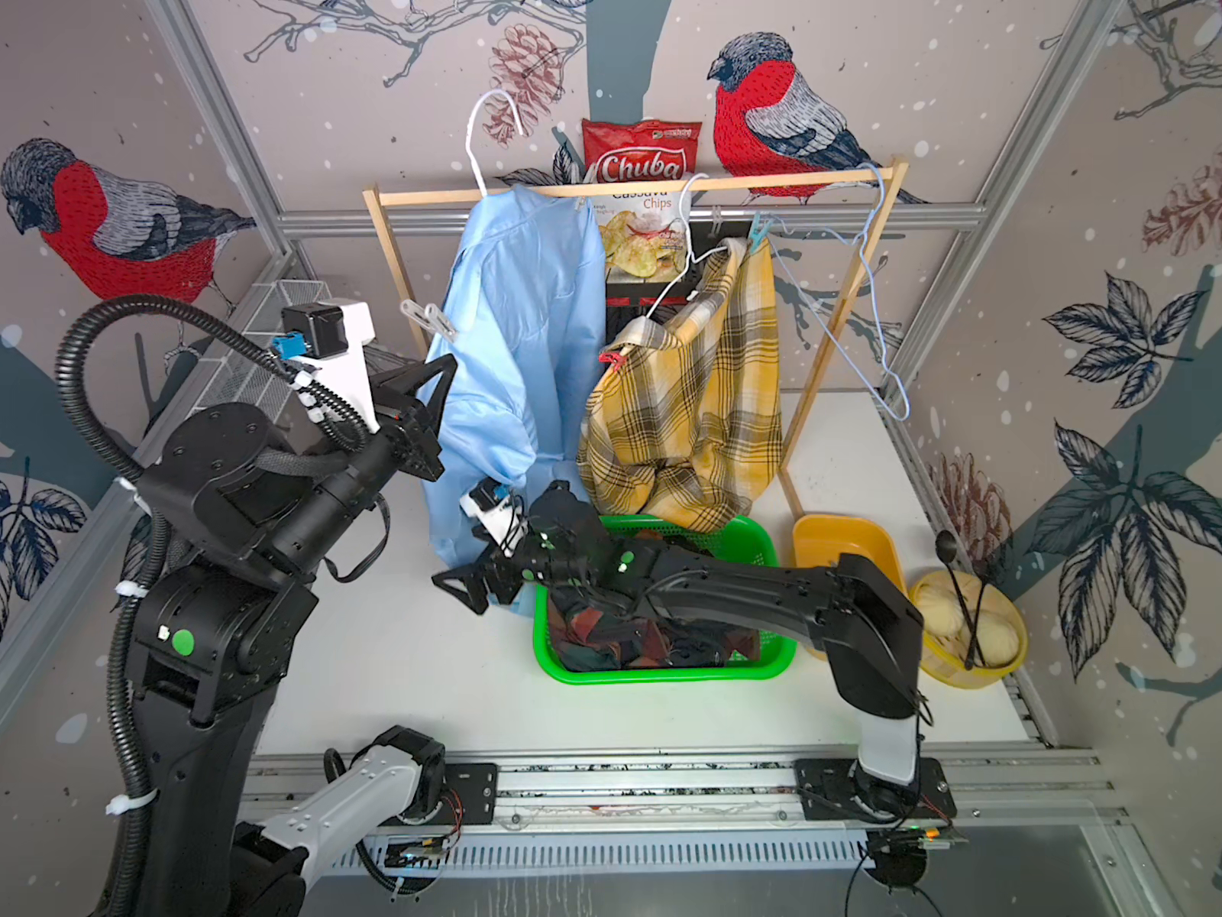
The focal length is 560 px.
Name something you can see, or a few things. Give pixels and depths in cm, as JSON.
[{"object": "black spoon in bowl", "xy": [946, 549], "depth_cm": 89.9}, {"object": "white hanger of yellow shirt", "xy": [661, 301], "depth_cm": 70.3}, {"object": "teal clothespin", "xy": [758, 236], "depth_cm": 79.3}, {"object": "red Chuba chips bag", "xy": [643, 150], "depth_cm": 85.6}]
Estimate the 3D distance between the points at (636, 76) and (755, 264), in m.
0.329
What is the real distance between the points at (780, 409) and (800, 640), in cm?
56.7
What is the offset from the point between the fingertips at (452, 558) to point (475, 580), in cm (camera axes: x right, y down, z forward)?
5.0, 0.7, -8.9
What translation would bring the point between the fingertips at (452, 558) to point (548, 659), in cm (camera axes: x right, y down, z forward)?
12.1, 15.5, 5.8
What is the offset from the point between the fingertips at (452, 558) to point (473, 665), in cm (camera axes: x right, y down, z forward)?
-0.2, 19.5, 13.4
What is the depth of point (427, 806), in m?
0.666
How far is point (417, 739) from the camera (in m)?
0.676
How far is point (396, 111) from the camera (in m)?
0.825
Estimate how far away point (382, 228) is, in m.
0.630
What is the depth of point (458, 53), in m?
0.788
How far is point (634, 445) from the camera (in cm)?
90.7
